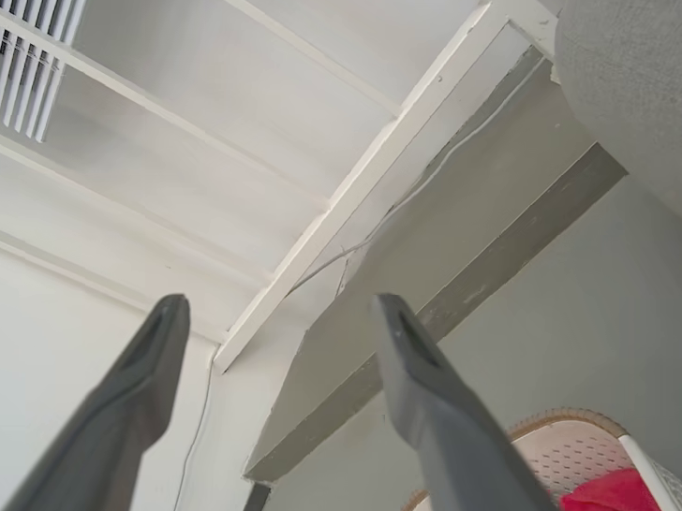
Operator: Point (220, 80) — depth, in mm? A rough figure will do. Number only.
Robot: 917
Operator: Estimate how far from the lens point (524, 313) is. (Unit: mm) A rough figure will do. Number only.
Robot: 702
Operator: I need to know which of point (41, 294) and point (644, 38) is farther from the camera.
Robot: point (41, 294)
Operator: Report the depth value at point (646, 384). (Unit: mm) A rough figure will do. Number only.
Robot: 523
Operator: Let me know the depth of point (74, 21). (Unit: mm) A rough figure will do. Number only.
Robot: 678
